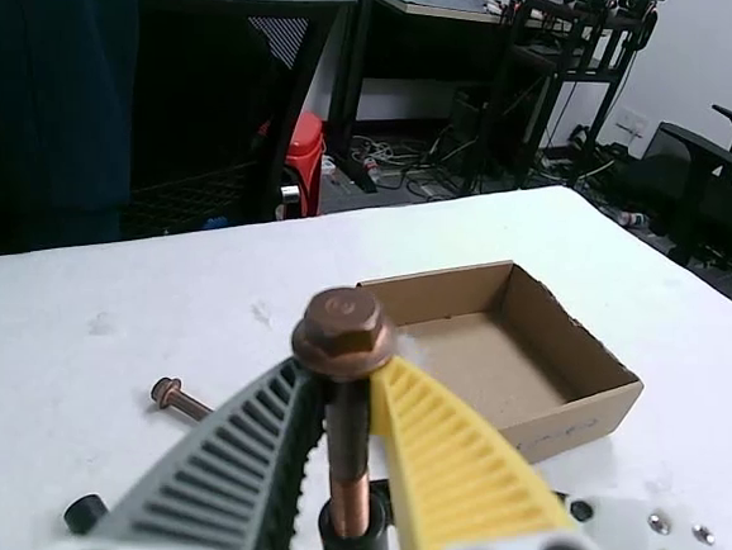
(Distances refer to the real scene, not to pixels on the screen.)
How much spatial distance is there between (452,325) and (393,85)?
7.111 feet

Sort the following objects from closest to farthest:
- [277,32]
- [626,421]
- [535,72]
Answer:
[626,421], [277,32], [535,72]

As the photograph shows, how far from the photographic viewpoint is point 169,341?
1.329ft

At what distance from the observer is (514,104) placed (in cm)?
233.7

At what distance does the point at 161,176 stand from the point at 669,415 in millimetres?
598

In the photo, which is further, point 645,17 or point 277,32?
point 645,17

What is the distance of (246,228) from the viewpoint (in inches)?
21.31

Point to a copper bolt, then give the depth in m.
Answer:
[338,330], 0.108 m

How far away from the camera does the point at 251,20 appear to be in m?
0.580

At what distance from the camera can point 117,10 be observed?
0.449 meters

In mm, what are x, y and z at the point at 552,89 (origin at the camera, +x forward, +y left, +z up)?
(2082, -683, 678)

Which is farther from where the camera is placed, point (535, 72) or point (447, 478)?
point (535, 72)

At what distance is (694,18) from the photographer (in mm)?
2280

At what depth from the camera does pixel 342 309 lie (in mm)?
111

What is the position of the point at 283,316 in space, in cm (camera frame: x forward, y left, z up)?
(44.9, 6.5, -3.2)

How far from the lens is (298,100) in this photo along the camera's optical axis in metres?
0.716

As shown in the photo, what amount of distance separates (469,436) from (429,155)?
2.514 metres

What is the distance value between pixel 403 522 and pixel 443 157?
254.8cm
